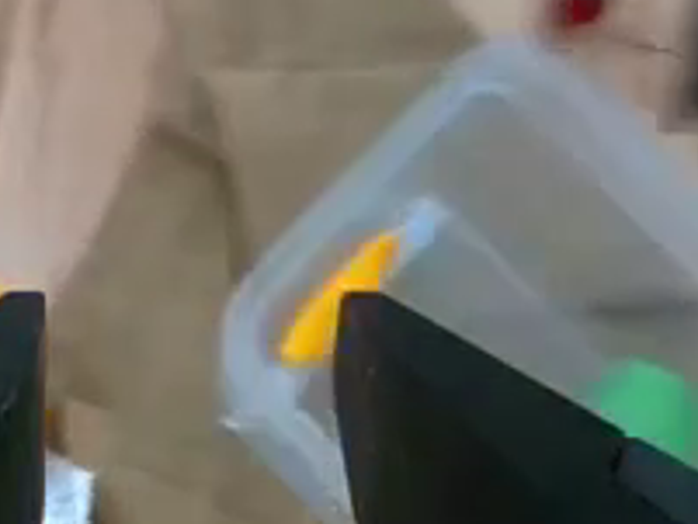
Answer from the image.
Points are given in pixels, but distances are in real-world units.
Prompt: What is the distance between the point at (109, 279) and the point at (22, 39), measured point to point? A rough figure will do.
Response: approx. 0.10 m

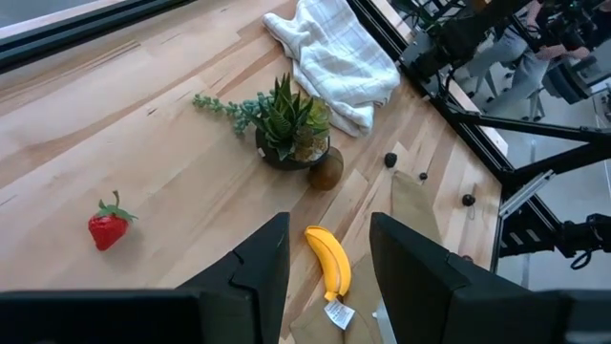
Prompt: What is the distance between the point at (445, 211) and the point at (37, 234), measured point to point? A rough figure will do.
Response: approx. 0.62 m

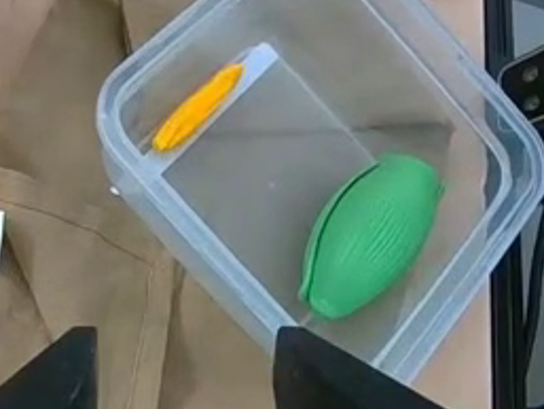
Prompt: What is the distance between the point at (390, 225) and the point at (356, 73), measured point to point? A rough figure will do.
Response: approx. 0.09 m

